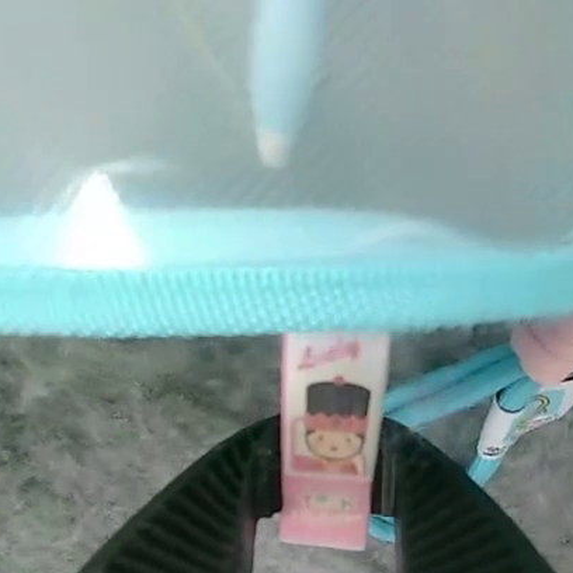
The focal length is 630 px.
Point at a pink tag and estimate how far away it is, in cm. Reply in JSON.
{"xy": [325, 472], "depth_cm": 11.9}
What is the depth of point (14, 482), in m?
0.202
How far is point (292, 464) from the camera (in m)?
0.119
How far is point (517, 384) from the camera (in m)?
0.169
